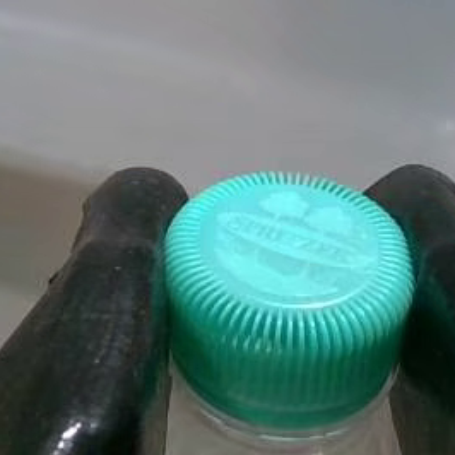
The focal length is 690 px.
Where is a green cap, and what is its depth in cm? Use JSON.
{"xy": [289, 277], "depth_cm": 7.7}
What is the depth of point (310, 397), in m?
0.076
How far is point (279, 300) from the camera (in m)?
0.074
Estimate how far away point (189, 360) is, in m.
0.078
